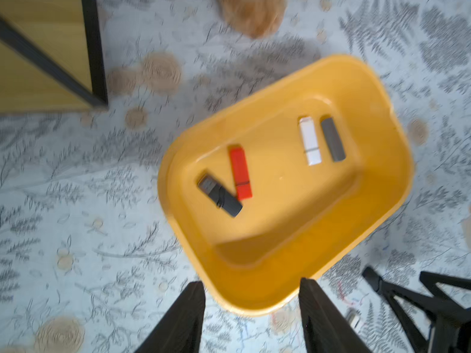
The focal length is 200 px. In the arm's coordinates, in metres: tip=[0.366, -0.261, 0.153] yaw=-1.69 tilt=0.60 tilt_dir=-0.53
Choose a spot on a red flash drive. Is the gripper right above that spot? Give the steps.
Red flash drive: pixel (236, 153)
Going straight down, the gripper lands at: (215, 230)
Offset right in the image ≈ 0.022 m
Offset up in the image ≈ 0.080 m
Image right, in the arm's axes = (cos(yaw), sin(yaw)) = (cos(-1.69), sin(-1.69)) = (-0.119, -0.993)
Image up, in the arm's axes = (-sin(yaw), cos(yaw)) = (0.993, -0.119)
Move = offset right * image right + offset up * image up = 0.022 * (-0.119, -0.993) + 0.080 * (0.993, -0.119) = (0.077, -0.031) m
New position = tip + move = (0.366, -0.261) + (0.077, -0.031) = (0.443, -0.292) m
Length of the move = sqrt(0.077^2 + (-0.031)^2) = 0.083 m
Lined up (within 0.02 m)? 0.083 >= 0.02, so no
